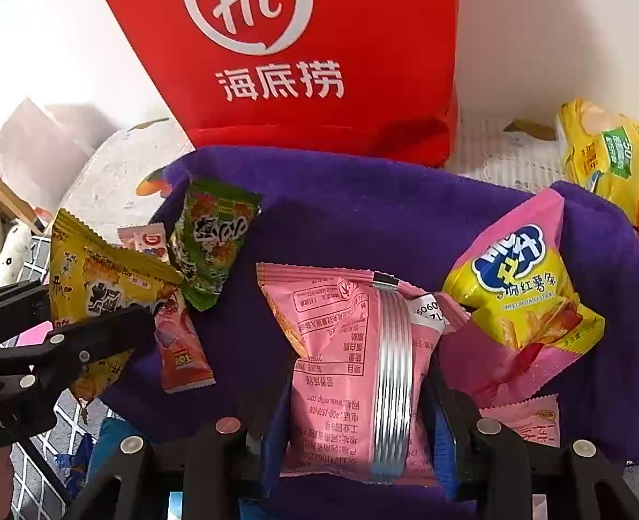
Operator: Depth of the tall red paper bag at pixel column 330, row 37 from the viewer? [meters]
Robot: 0.153 meters
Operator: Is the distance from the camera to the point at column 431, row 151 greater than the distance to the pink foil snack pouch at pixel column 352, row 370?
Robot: yes
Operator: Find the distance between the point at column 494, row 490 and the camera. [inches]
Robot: 1.9 inches
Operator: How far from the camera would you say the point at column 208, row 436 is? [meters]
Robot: 0.072 meters
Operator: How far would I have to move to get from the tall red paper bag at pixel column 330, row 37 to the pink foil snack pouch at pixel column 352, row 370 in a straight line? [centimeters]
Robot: 16.7 centimeters
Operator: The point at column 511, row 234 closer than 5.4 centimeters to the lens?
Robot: no
